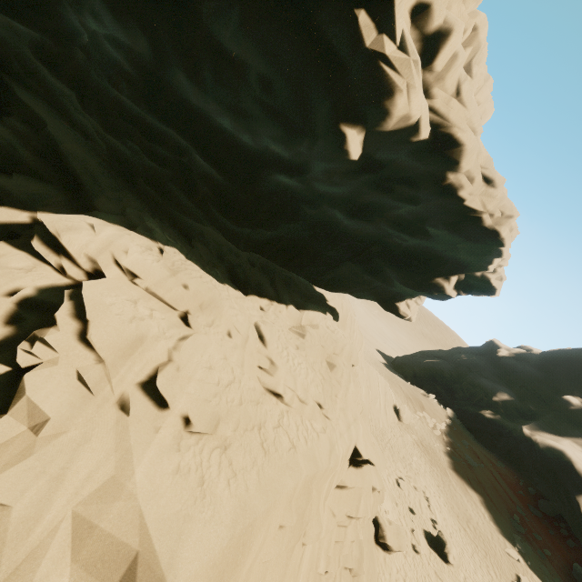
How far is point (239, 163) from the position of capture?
8.55 meters

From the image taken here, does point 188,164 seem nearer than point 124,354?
No

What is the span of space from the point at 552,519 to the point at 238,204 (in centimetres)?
3498

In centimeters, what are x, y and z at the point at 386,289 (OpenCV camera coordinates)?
(535, -8, 1623)

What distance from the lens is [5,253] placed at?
6711mm

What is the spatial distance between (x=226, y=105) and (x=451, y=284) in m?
11.9

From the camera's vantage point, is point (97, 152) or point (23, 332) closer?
point (23, 332)

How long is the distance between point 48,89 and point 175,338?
1137 centimetres

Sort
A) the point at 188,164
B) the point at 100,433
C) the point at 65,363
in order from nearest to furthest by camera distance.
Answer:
the point at 100,433 → the point at 65,363 → the point at 188,164

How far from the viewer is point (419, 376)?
1811 inches

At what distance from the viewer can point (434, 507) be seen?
65.2ft

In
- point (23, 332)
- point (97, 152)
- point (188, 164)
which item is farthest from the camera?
point (97, 152)

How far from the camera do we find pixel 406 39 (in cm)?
495

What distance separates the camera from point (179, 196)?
1195 cm

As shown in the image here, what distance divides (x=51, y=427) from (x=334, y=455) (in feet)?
21.8

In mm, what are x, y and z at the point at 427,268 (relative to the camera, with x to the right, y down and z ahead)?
(6048, -985, 12859)

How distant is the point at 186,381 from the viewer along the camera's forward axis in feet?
20.4

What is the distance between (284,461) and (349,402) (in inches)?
212

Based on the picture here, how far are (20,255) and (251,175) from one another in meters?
6.18

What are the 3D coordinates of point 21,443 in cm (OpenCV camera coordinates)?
(-393, 222, 424)

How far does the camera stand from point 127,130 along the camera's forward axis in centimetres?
894

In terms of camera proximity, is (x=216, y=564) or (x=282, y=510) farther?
(x=282, y=510)

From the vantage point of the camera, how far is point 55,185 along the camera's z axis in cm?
921
